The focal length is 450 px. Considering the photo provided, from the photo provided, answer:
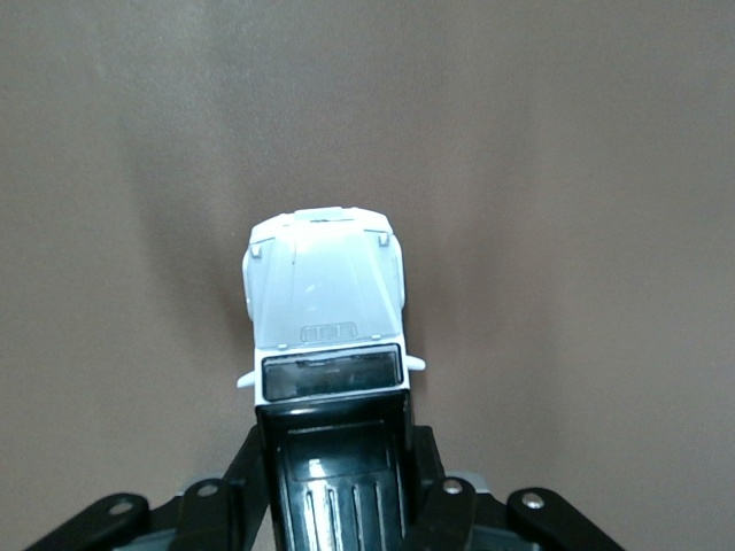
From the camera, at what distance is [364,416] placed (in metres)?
0.13

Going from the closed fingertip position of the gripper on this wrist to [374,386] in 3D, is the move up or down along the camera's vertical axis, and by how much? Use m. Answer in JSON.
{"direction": "up", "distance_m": 0.031}

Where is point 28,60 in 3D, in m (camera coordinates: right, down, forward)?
(-0.111, -0.072, 0.144)

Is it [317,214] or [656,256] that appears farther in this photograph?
[656,256]

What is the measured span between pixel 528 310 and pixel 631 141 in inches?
3.01

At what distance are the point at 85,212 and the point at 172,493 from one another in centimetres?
11.1

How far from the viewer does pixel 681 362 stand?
19.0cm

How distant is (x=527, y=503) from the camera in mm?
105

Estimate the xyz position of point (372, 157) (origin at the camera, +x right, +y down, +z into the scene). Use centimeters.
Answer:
(0.1, -4.4, 16.1)

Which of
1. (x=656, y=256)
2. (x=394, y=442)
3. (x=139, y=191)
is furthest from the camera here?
(x=656, y=256)

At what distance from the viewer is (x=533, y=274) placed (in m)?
0.18

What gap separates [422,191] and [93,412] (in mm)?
147

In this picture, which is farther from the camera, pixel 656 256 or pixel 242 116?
pixel 656 256

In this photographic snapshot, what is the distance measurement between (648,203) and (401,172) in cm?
10.1

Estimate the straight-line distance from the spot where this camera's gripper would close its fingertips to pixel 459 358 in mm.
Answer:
57

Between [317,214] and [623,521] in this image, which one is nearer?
[317,214]

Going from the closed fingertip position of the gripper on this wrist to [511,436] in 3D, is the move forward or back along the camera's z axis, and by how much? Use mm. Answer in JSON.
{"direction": "forward", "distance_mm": 22}

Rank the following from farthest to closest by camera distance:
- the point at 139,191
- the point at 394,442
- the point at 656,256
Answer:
the point at 656,256 → the point at 139,191 → the point at 394,442

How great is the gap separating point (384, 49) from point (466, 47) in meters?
0.03

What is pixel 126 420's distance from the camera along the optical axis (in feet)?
0.55

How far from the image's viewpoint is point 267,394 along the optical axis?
0.428 ft

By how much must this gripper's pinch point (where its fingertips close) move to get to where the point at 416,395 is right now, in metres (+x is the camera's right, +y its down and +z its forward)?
(0.028, -0.016, 0.014)

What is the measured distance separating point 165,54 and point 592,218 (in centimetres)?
16.7

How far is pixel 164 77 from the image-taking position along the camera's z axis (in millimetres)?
149

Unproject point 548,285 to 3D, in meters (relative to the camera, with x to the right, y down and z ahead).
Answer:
(0.071, 0.002, 0.177)

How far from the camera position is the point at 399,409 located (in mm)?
134

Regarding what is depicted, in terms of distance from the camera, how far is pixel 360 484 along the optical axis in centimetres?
13.2
